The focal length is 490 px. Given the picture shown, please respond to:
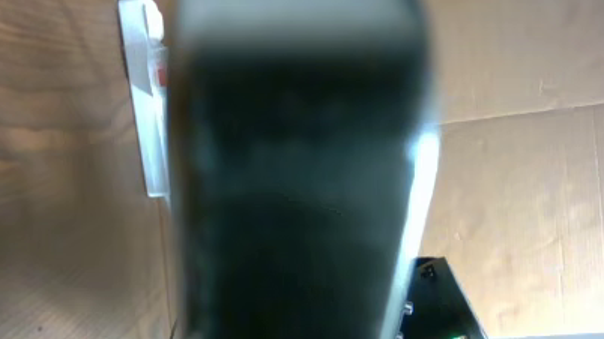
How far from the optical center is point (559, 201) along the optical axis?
918 millimetres

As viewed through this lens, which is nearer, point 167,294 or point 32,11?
point 32,11

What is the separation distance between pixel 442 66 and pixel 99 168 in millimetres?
666

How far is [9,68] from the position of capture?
0.936 feet

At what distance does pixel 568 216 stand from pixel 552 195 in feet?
0.161

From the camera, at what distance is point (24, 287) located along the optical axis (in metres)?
0.280

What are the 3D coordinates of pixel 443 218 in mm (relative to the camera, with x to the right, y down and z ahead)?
(261, 90, 937)

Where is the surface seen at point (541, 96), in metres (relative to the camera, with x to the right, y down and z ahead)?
(0.416, -0.128, 0.884)

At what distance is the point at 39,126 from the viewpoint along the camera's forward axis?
0.312m

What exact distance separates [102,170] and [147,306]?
0.153m

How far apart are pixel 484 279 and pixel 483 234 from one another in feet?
0.288

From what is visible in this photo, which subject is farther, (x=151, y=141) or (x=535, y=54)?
(x=535, y=54)

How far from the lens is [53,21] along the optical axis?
0.343 meters

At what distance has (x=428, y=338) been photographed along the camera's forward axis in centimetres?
27.4

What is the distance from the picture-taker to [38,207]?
0.990ft

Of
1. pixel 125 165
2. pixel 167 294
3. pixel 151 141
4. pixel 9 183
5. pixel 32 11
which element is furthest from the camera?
pixel 167 294

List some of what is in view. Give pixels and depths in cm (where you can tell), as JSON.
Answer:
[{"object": "blurred phone", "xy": [299, 150]}, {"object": "socket", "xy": [140, 90], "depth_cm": 48.6}]

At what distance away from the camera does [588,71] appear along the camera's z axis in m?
0.872
